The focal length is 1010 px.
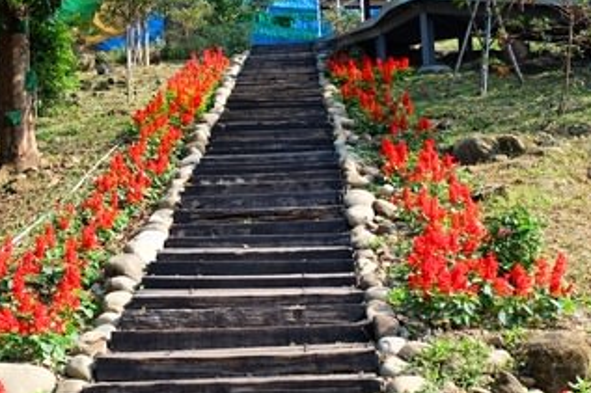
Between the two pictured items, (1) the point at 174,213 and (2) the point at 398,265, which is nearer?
(2) the point at 398,265

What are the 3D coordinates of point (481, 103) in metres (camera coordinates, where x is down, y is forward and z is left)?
(-1.16, 12.95, -2.32)

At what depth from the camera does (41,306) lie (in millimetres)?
6589

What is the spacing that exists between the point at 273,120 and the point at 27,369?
7581 mm

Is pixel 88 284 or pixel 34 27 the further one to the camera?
pixel 34 27

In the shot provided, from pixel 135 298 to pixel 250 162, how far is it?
393cm

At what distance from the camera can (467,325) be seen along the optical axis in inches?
255

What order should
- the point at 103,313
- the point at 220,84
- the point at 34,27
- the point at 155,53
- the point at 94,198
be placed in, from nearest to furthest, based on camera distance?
the point at 103,313
the point at 94,198
the point at 34,27
the point at 220,84
the point at 155,53

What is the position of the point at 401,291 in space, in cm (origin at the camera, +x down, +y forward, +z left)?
(65, 697, -72)

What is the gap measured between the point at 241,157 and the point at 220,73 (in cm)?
578

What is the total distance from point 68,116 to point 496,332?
31.4ft

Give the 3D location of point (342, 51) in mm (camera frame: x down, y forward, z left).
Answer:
(-2727, 19233, -856)

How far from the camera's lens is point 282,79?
16.6 metres

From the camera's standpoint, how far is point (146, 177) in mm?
9945

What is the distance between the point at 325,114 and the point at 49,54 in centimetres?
404

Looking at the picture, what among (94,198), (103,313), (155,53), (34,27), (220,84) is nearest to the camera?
(103,313)

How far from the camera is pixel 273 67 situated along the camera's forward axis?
711 inches

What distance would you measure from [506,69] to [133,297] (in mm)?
8830

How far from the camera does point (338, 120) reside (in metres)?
12.6

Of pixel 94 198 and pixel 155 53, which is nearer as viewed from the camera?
pixel 94 198

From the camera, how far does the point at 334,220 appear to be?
347 inches

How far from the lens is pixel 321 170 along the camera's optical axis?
1049cm

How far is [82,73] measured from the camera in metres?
19.1
